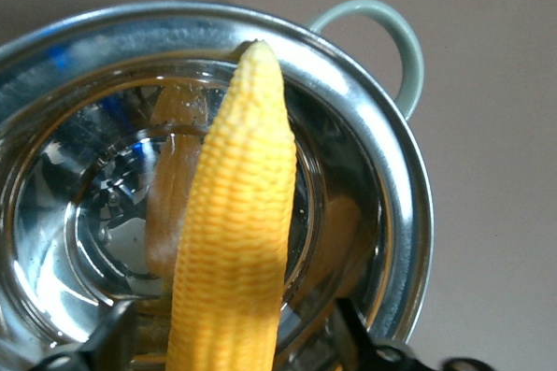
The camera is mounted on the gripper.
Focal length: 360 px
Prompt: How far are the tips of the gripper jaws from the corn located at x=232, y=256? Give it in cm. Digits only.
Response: 3.1

